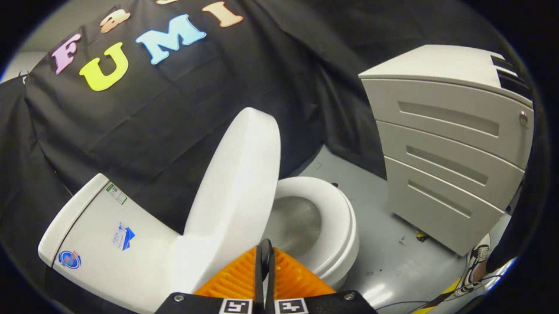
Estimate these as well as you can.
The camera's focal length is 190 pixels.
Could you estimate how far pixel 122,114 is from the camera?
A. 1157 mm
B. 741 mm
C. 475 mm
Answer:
B
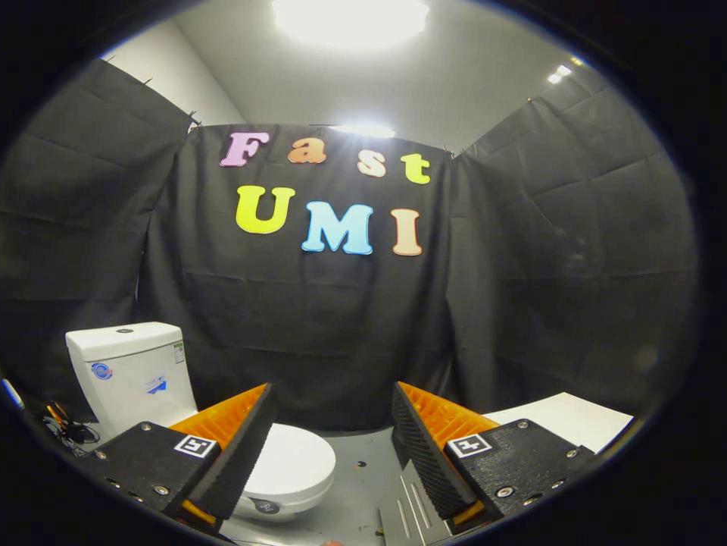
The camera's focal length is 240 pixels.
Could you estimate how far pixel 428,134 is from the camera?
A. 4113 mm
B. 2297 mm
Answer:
B
